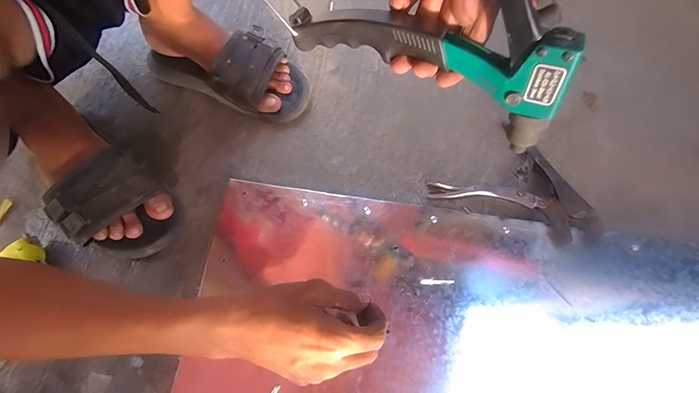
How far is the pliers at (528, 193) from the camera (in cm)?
48.1
